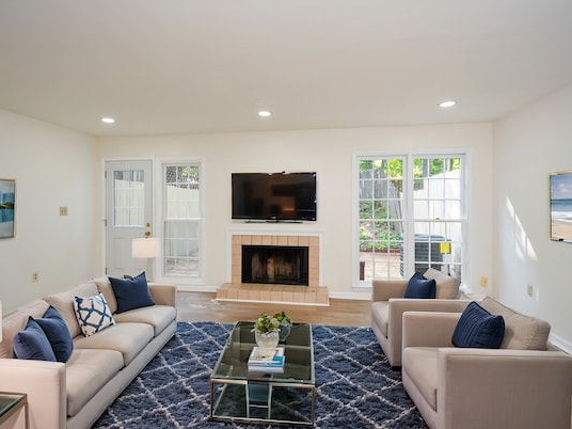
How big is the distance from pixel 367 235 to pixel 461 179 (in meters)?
1.58

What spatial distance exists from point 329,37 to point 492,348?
2.28 m

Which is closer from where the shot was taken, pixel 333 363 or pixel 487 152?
pixel 333 363

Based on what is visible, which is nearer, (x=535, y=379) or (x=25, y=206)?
(x=535, y=379)

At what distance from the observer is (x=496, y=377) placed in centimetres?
193

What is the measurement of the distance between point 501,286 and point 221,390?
4.09 m

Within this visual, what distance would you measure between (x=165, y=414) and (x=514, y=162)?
4695mm

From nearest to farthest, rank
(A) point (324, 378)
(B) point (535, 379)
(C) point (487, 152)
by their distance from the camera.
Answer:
1. (B) point (535, 379)
2. (A) point (324, 378)
3. (C) point (487, 152)

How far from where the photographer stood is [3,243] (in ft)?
13.7

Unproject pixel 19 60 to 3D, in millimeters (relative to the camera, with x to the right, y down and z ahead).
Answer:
(-2122, -1228, 2667)

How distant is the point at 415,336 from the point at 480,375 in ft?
2.38

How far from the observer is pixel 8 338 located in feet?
6.59

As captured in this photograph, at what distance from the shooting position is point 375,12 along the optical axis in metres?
2.06

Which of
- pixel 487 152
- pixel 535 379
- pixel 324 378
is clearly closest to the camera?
pixel 535 379

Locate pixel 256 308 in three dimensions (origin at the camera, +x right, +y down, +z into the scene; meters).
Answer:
(-0.41, 1.30, 4.73)

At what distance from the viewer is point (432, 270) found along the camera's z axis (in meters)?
3.61

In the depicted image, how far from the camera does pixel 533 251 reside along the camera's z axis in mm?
4043

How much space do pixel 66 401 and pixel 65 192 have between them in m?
4.15

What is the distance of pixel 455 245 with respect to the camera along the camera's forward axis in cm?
520

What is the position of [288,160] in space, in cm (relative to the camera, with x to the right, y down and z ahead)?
(3, -84, 538)

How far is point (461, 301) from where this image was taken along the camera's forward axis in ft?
10.0

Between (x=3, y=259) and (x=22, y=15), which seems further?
(x=3, y=259)

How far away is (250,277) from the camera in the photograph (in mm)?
5507
